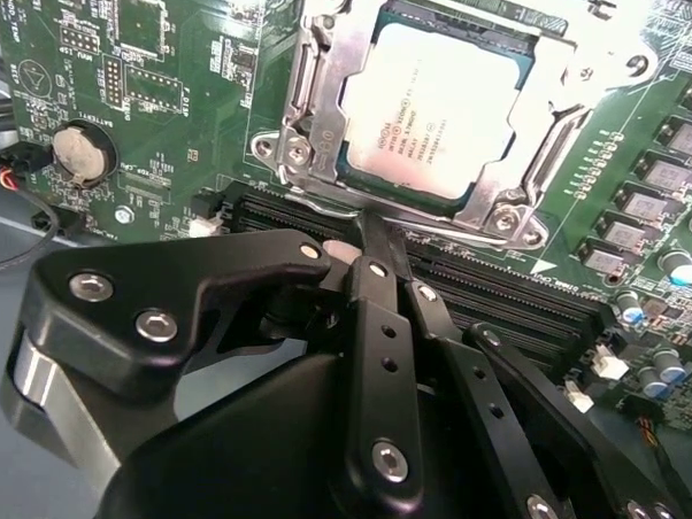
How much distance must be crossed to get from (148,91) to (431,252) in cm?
11.1

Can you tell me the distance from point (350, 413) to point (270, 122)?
0.108 metres

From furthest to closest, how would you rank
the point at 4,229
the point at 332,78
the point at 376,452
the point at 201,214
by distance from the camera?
the point at 4,229 > the point at 201,214 > the point at 332,78 > the point at 376,452

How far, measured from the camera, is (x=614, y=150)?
133 millimetres

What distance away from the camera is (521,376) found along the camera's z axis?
11.1 centimetres

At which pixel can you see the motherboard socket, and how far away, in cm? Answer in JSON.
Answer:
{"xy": [309, 99], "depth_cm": 13.7}

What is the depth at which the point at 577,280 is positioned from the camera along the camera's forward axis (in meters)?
0.160

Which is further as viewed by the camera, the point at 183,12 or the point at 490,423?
the point at 183,12

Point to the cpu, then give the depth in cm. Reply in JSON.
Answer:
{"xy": [435, 110], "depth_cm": 13.0}

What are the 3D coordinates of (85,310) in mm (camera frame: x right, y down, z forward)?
(-39, 8, 68)

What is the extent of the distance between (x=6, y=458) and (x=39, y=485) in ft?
0.041

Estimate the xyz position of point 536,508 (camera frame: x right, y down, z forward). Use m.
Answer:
(0.029, 0.038, 0.068)

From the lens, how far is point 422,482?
65 mm

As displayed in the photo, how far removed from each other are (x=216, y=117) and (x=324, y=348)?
0.299 ft

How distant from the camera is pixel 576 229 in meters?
0.150

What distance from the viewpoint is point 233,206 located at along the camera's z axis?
0.512 ft

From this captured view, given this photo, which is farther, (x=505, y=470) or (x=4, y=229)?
(x=4, y=229)

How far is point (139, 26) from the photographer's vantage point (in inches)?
5.56

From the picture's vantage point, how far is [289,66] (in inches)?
5.46
